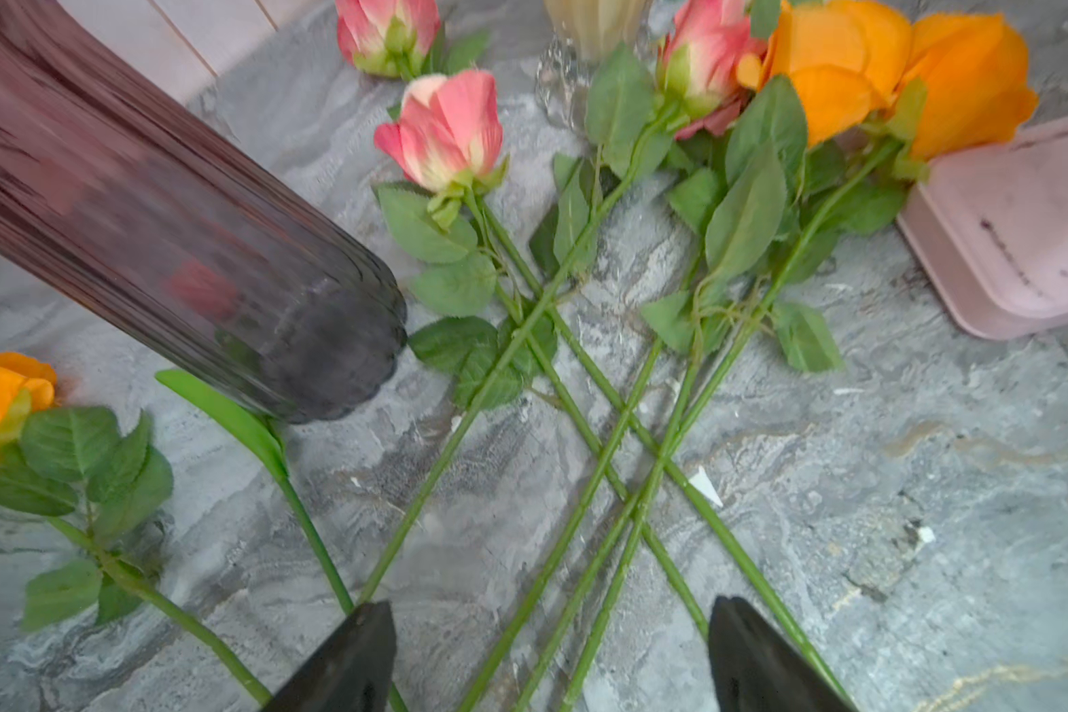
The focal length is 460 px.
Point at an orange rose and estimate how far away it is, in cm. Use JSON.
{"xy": [840, 45], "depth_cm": 20.7}
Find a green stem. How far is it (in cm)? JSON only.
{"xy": [134, 583], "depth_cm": 23.1}
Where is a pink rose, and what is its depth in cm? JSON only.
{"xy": [387, 9], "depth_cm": 30.0}
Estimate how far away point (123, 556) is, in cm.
25.2
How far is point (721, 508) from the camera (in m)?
0.216
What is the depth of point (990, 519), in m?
0.198
